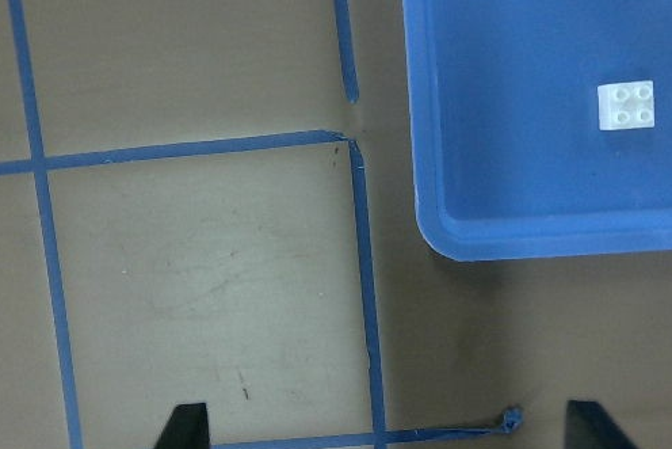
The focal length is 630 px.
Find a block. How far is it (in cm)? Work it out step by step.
Location: (626, 103)
Edge pixels: (625, 82), (627, 129)
Size in the image = sqrt((627 - 625)^2 + (129 - 82)^2) = 47 px
Physical size: about 3.3 cm
Distance = focal length * physical size / size in the image = 630 * 3.3 / 47 = 44.2 cm
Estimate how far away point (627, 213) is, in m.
0.471
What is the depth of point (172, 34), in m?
0.466
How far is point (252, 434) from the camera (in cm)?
49.6
